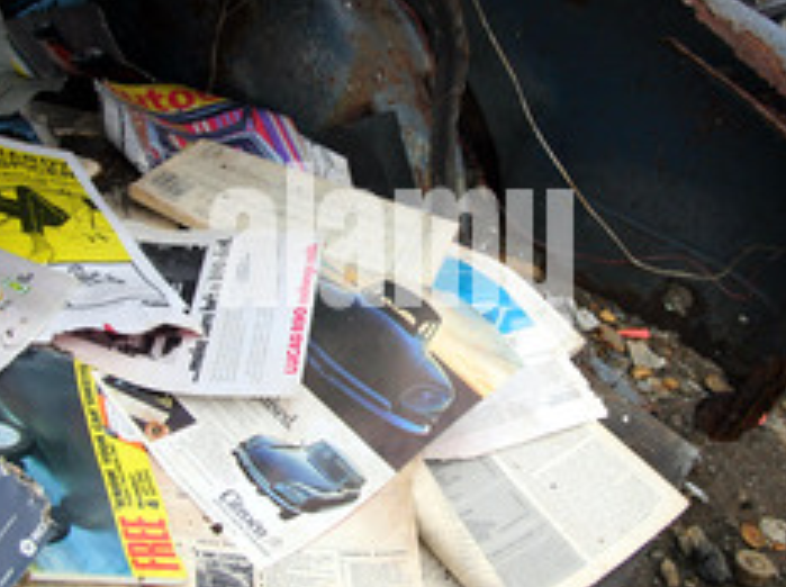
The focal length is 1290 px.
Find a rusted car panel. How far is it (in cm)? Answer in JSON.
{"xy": [679, 140], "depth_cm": 134.5}
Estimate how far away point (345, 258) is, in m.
1.189
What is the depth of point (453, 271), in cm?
122.3
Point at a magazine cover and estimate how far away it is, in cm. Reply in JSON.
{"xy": [79, 473], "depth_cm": 94.7}
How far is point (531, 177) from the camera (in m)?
1.492
